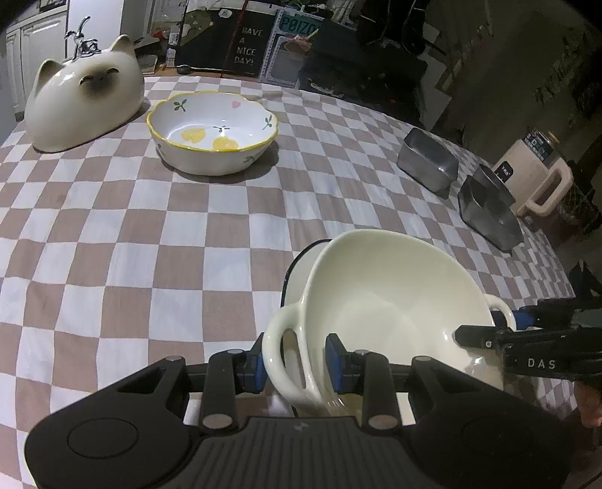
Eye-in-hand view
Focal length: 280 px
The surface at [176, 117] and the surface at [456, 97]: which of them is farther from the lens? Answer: I think the surface at [456, 97].
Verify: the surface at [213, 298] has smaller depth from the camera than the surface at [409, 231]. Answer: Yes.
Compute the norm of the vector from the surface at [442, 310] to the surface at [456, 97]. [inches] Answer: It's about 110.4 inches.
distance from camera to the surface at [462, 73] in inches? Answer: It's 67.0 inches away.
